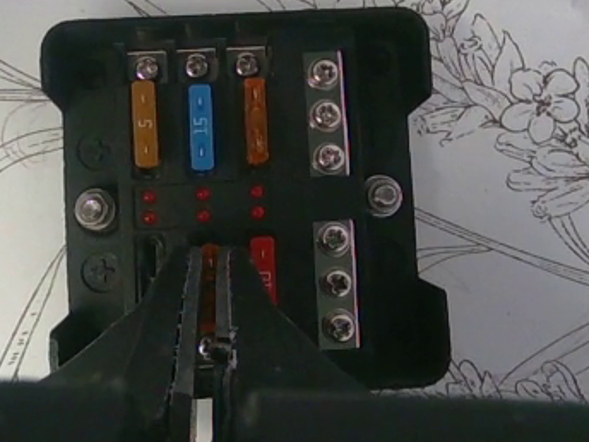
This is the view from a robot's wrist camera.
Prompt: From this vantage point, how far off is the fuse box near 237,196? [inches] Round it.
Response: 6 inches.

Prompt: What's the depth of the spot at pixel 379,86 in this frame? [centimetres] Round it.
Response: 16 centimetres.

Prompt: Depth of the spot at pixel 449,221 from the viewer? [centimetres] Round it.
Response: 19 centimetres.

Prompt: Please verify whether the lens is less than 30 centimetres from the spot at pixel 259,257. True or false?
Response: True.

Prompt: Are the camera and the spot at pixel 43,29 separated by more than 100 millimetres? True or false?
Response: True.

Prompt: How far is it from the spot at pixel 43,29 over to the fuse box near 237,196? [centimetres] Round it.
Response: 8 centimetres.

